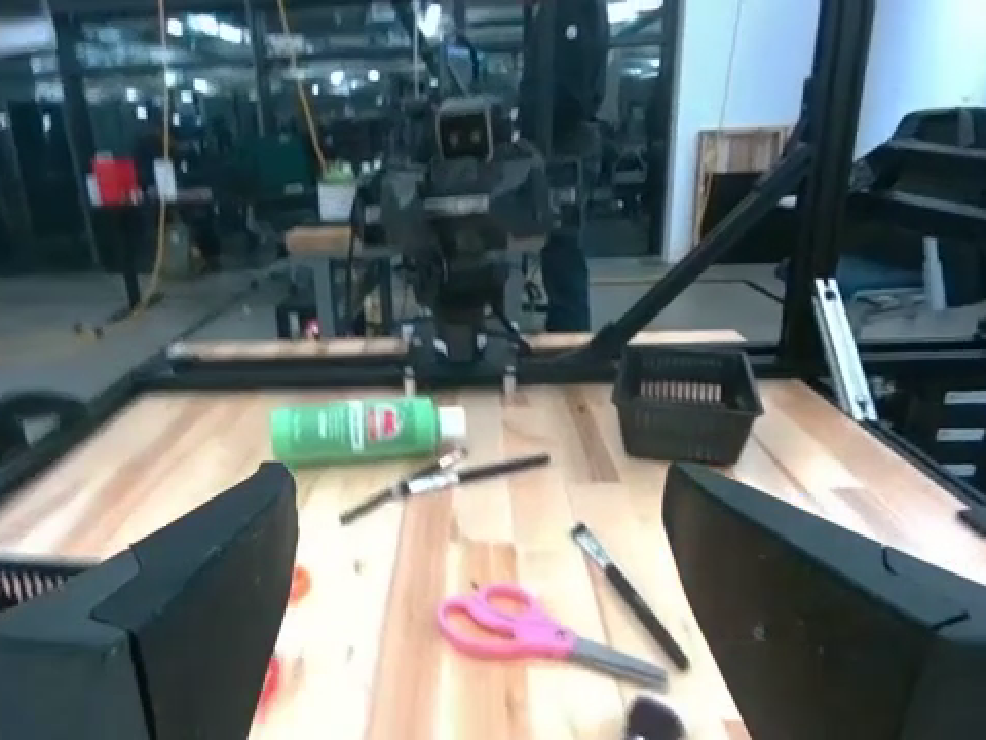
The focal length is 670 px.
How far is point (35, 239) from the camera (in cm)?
391.3
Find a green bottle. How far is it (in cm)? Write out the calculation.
Location: (376, 428)
Edge pixels: (271, 436), (464, 422)
Size in the image = sqrt((464 - 271)**2 + (436 - 422)**2) = 194 px
Physical size ~ 16.2 cm
Depth = focal length * physical size / size in the image = 670 * 16.2 / 194 = 55.9 cm
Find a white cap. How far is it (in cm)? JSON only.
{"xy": [450, 412], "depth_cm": 57.2}
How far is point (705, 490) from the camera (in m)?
0.094
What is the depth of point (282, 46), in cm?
359.6
